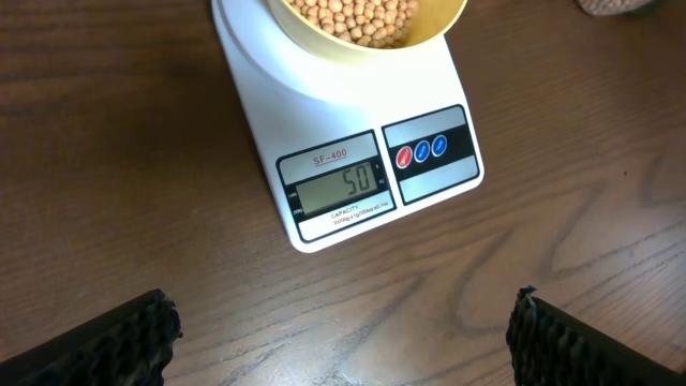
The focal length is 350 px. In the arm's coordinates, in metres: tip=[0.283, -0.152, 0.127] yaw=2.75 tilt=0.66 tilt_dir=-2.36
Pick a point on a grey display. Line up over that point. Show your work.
Grey display: pixel (346, 183)
Going straight down, the gripper lands at: (282, 275)
Offset right in the picture ~ 0.036 m
Offset up in the picture ~ 0.058 m
Picture right, in the arm's axes = (cos(yaw), sin(yaw)) = (cos(2.75), sin(2.75)) = (-0.924, 0.382)
Picture up, in the arm's axes = (-sin(yaw), cos(yaw)) = (-0.382, -0.924)
Move = offset right * picture right + offset up * picture up = 0.036 * (-0.924, 0.382) + 0.058 * (-0.382, -0.924) = (-0.055, -0.040) m
Goal = tip + move = (0.283, -0.152) + (-0.055, -0.040) = (0.228, -0.192) m
Distance to move = sqrt((-0.055)**2 + (-0.040)**2) = 0.068 m
Lined up to begin with (within 0.02 m)? 0.068 >= 0.02, so no
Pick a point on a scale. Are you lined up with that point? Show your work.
Scale: pixel (362, 128)
Going straight down, the gripper lands at: (282, 275)
Offset right in the picture ~ 0.045 m
Offset up in the picture ~ 0.094 m
Picture right, in the arm's axes = (cos(yaw), sin(yaw)) = (cos(2.75), sin(2.75)) = (-0.924, 0.382)
Picture up, in the arm's axes = (-sin(yaw), cos(yaw)) = (-0.382, -0.924)
Move = offset right * picture right + offset up * picture up = 0.045 * (-0.924, 0.382) + 0.094 * (-0.382, -0.924) = (-0.077, -0.070) m
Goal = tip + move = (0.283, -0.152) + (-0.077, -0.070) = (0.206, -0.222) m
Distance to move = sqrt((-0.077)**2 + (-0.070)**2) = 0.104 m
Lined up (within 0.02 m)? 0.104 >= 0.02, so no
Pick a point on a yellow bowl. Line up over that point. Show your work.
Yellow bowl: pixel (319, 39)
Going straight down, the gripper lands at: (282, 275)
Offset right in the picture ~ 0.005 m
Offset up in the picture ~ 0.117 m
Picture right, in the arm's axes = (cos(yaw), sin(yaw)) = (cos(2.75), sin(2.75)) = (-0.924, 0.382)
Picture up, in the arm's axes = (-sin(yaw), cos(yaw)) = (-0.382, -0.924)
Move = offset right * picture right + offset up * picture up = 0.005 * (-0.924, 0.382) + 0.117 * (-0.382, -0.924) = (-0.049, -0.106) m
Goal = tip + move = (0.283, -0.152) + (-0.049, -0.106) = (0.234, -0.258) m
Distance to move = sqrt((-0.049)**2 + (-0.106)**2) = 0.117 m
Lined up to begin with (within 0.02 m)? 0.117 >= 0.02, so no
